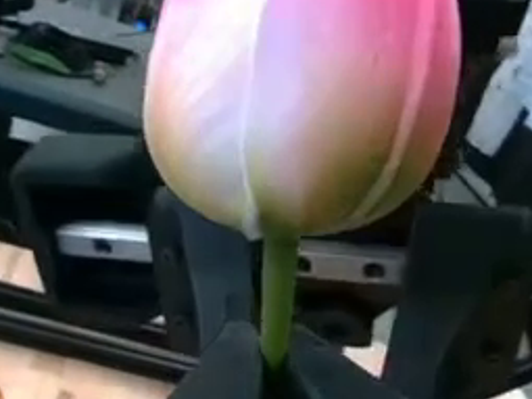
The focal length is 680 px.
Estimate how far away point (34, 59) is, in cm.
99.8
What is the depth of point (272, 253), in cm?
9.1
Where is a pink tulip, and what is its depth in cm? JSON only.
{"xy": [305, 61], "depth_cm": 7.7}
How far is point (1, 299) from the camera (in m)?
0.703
